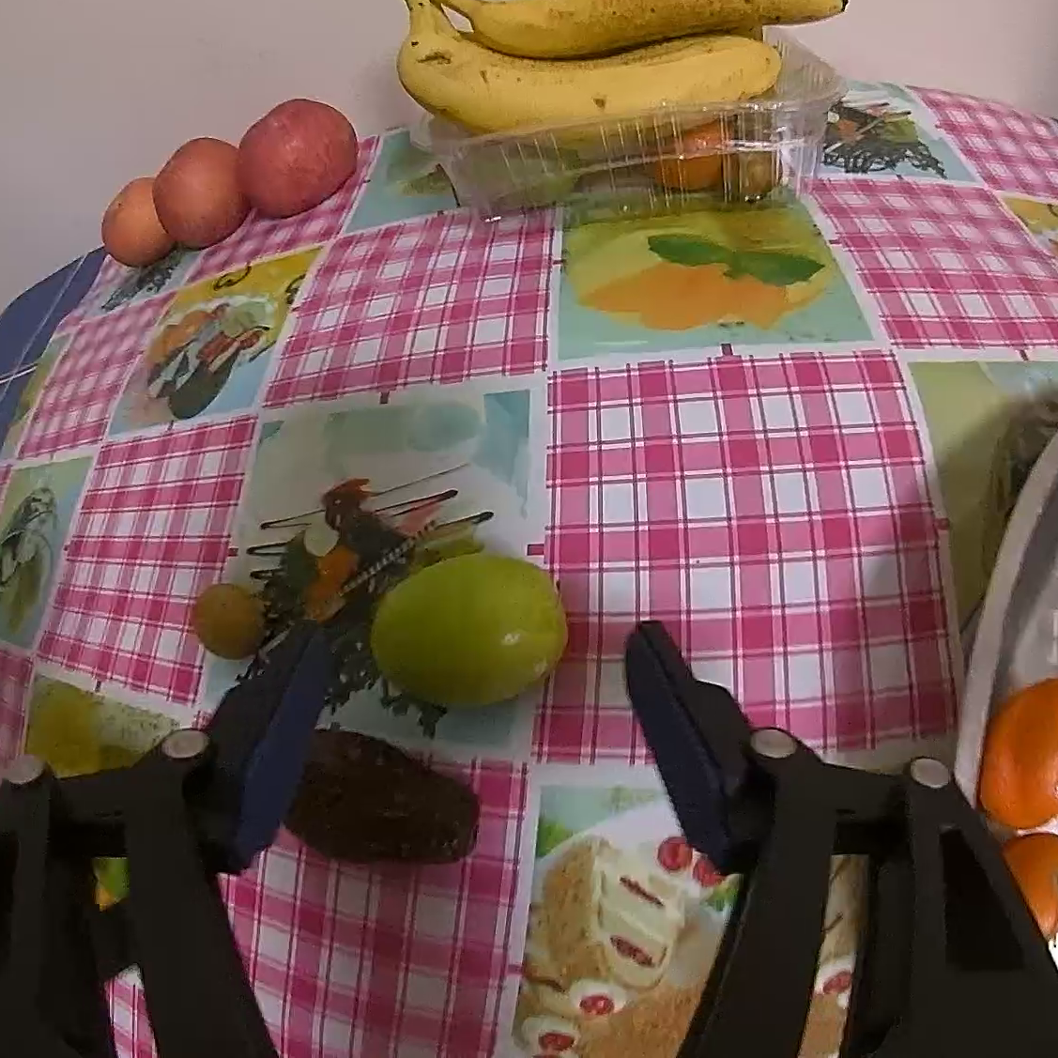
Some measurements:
Q1. If you spun the picture half a turn, which of the dark brown fruit @ x=368, y=801 or the small yellow fruit @ x=227, y=615 would sit lower in the frame?
A: the dark brown fruit
B: the small yellow fruit
A1. B

Q2. Would the NumPy slice img[:, img.shape[1] // 2:] include the small yellow fruit @ x=227, y=615?
A: no
B: yes
A2. A

Q3. If the small yellow fruit @ x=227, y=615 tows the green apple behind it, which way is the pair heading in the image, right or left?
A: right
B: left
A3. B

